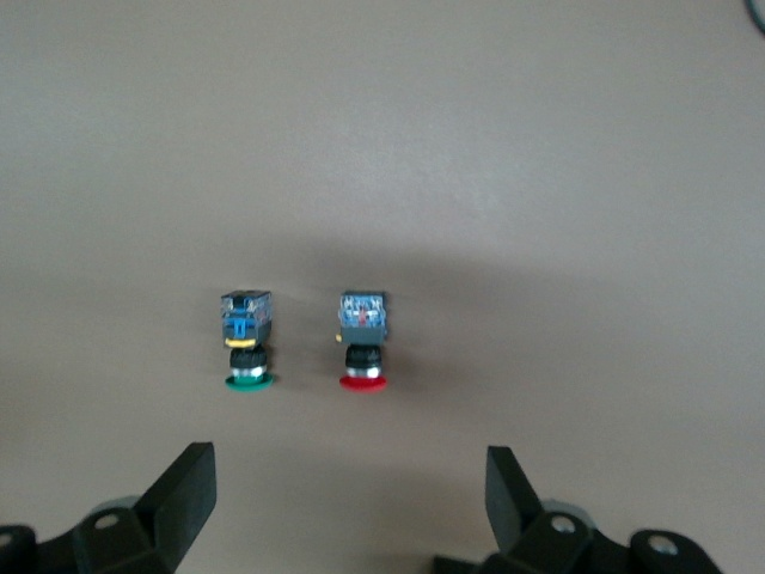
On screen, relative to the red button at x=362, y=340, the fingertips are lower.
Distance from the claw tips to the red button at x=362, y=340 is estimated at 20 centimetres.
